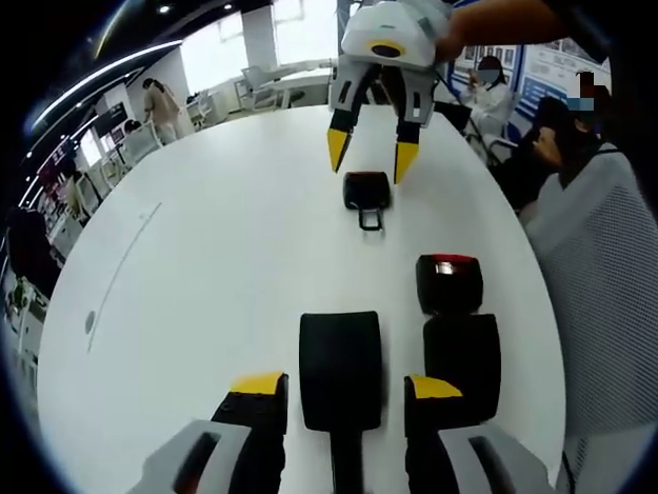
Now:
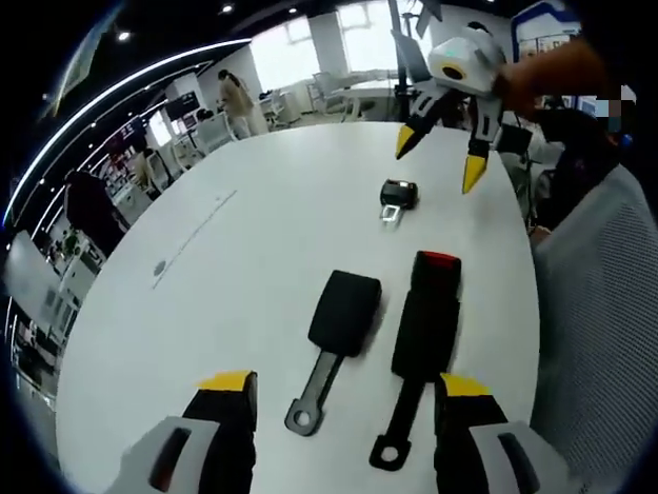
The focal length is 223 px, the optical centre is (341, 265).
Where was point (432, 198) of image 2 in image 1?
[409, 190]
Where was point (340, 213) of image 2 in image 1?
[297, 221]
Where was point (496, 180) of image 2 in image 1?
[469, 166]
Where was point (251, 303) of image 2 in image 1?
[206, 375]
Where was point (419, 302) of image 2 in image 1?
[451, 342]
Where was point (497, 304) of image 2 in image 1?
[514, 311]
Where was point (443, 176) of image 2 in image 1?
hidden
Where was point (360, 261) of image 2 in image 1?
[344, 289]
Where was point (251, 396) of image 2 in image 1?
on the gripper
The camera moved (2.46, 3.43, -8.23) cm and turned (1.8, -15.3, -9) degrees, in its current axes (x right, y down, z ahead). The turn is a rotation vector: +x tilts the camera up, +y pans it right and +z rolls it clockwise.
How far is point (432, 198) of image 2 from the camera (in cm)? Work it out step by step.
Same point in image 1: (409, 190)
Lens distortion: too large to triangulate
Estimated depth ≈ 31.3 cm
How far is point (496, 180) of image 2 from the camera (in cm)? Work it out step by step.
Same point in image 1: (469, 166)
Lens distortion: too large to triangulate
Estimated depth ≈ 32.5 cm
